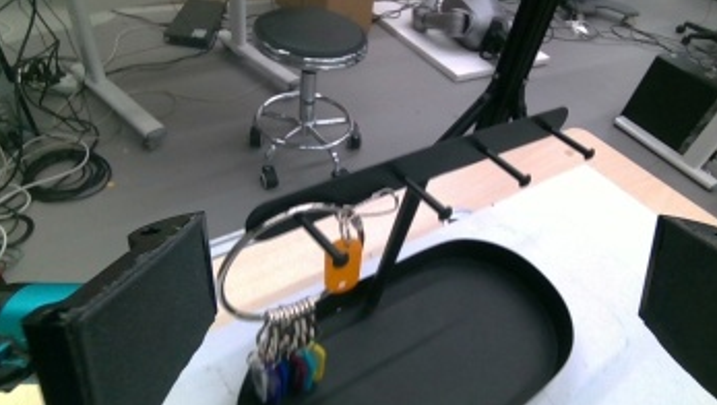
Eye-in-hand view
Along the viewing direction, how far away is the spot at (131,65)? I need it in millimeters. The depth is 1819 mm.
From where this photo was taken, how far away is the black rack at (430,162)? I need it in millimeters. Maybe 264 mm.
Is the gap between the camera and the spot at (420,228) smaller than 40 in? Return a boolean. True
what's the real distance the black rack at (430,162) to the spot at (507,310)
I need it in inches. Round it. Best guess: 9 in.
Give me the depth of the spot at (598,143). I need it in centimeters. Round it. Around 70 cm.
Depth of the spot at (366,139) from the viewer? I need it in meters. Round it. Around 1.66 m.
